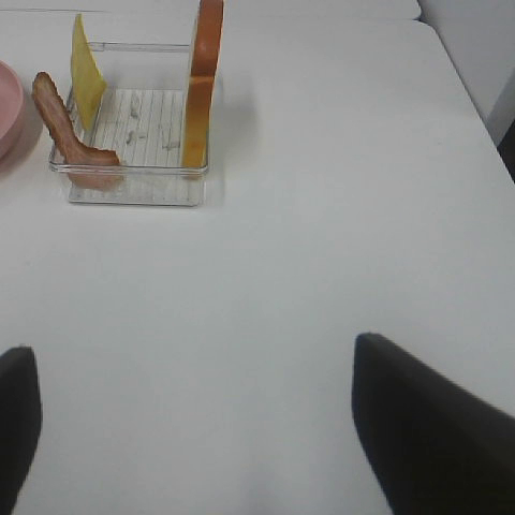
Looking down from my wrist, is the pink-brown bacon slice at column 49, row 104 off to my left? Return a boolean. True
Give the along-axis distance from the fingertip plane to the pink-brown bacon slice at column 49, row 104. 352 mm.
